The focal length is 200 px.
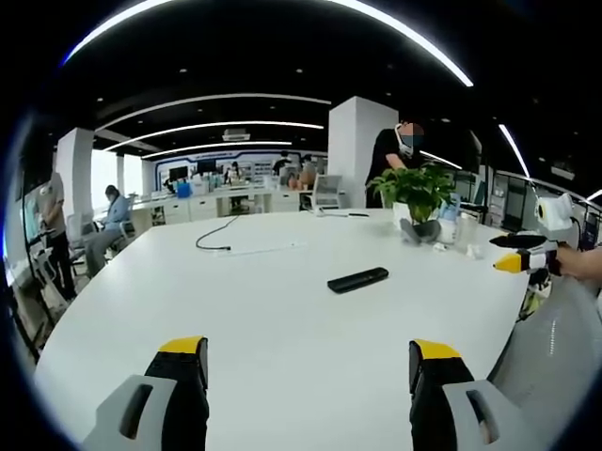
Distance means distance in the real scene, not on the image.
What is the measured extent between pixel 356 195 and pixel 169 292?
2.751 meters

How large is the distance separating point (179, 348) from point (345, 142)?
132.44 inches

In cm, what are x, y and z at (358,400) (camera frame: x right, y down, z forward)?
(5.1, 17.3, 16.2)

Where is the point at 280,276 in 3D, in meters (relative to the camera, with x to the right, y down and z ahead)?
(-0.069, 0.077, 0.433)

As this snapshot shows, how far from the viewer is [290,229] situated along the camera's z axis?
2.594ft

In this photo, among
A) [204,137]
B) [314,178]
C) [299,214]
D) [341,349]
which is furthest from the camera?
[204,137]

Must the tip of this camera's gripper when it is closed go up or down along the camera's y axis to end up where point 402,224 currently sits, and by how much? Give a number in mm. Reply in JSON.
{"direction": "up", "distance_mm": 115}

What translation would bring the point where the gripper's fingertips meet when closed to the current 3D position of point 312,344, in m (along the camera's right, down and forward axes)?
(0.004, 0.092, 0.127)

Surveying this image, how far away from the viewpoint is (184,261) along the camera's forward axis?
1.565 feet

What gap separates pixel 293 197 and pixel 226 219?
6.059 feet

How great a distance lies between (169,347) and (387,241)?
2.304 feet

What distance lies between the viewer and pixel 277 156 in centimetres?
458.9

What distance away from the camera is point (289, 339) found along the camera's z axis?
25.8 cm

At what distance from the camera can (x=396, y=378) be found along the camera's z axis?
0.186 m

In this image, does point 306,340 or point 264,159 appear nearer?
point 306,340

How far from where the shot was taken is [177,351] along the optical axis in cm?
7.4

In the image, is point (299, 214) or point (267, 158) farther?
point (267, 158)

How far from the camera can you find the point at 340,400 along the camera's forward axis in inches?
6.47

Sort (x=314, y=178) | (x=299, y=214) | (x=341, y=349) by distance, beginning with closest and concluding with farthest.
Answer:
(x=341, y=349), (x=299, y=214), (x=314, y=178)

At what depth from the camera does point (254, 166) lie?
4455mm

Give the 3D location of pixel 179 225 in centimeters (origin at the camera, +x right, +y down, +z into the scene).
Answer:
(-69.8, -9.0, 87.9)

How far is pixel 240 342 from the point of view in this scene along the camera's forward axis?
0.798ft

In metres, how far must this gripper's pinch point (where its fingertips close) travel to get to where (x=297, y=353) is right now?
0.147

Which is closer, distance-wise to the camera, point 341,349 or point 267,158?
point 341,349

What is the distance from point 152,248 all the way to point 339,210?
1.024 m

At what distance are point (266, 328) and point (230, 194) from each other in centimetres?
250.1

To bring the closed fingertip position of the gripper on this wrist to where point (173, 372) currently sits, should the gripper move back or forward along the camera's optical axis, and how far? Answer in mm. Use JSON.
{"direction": "back", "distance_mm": 65}
